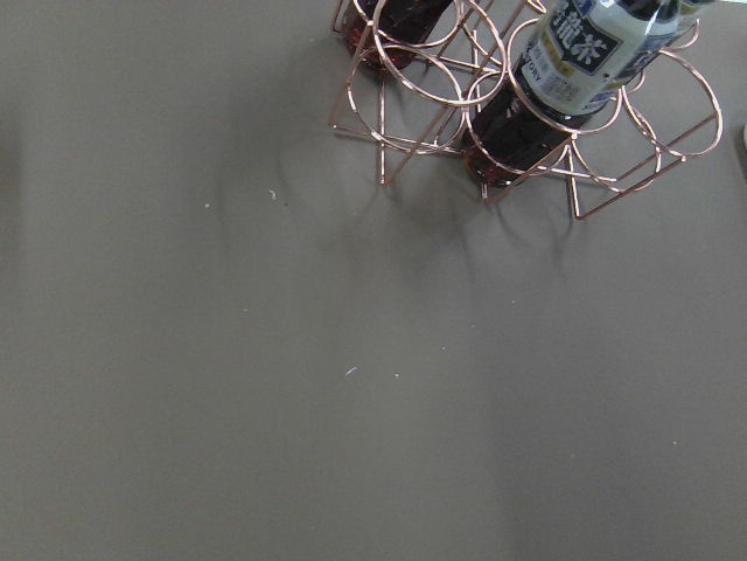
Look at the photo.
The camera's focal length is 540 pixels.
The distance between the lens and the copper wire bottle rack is 47.9 centimetres.
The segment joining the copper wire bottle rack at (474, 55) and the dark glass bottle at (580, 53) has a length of 18.5 centimetres.
